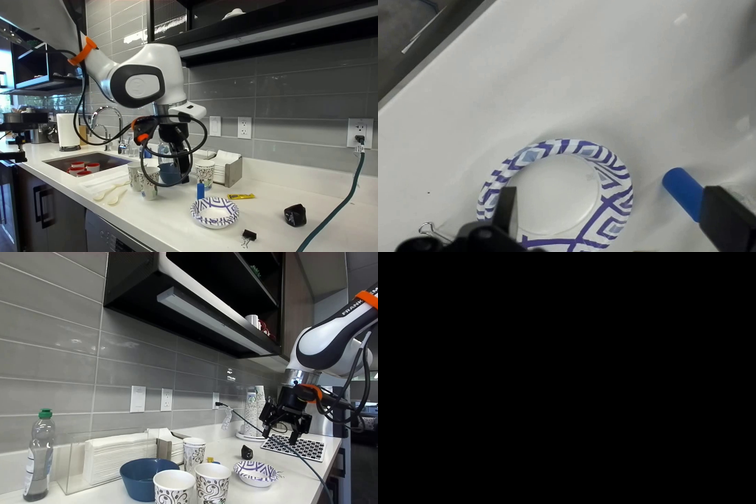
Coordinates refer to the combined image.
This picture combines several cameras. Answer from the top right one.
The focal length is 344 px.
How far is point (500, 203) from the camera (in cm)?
13.7
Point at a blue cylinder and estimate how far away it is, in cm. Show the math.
Position in the image: (681, 189)
Edges: (677, 202), (698, 183)
Span in pixels = sqrt((698 - 677)**2 + (202 - 183)**2) = 28 px
Physical span ~ 2.9 cm
Distance = focal length * physical span / span in pixels = 344 * 2.9 / 28 = 35.6 cm
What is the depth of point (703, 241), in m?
0.46
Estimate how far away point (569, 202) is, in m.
0.37
